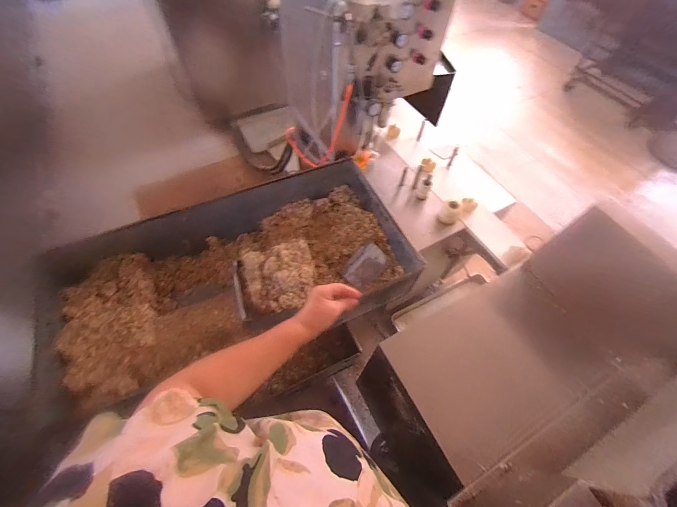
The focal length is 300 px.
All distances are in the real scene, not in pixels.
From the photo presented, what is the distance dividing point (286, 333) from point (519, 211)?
7.844ft

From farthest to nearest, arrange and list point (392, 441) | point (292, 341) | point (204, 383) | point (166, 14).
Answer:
point (166, 14) → point (392, 441) → point (292, 341) → point (204, 383)

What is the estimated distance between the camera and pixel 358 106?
1.05m

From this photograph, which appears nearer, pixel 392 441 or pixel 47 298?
pixel 47 298

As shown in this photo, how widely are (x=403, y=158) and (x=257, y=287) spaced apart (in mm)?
975

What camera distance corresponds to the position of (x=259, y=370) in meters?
0.47

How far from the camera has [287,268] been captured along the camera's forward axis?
0.77 metres

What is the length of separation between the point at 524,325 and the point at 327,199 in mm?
688

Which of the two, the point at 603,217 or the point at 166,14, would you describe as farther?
the point at 166,14

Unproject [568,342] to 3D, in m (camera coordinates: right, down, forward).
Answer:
(0.530, 0.205, 0.688)

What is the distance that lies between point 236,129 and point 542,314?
92.98 inches

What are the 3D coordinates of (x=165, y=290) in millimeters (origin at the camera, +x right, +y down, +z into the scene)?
(-516, 111, 889)

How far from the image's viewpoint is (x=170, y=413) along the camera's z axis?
287mm

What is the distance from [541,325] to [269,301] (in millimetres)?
686

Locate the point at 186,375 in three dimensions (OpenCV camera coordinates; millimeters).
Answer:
(-206, 165, 403)

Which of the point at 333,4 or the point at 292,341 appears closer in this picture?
the point at 292,341

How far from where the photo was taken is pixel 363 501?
0.949 feet

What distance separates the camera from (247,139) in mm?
2326

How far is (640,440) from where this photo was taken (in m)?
0.40

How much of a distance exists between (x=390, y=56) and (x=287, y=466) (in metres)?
1.15

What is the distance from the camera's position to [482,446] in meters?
0.79

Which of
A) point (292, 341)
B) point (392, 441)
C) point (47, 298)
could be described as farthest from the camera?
point (392, 441)

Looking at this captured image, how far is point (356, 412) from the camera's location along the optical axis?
1423 mm
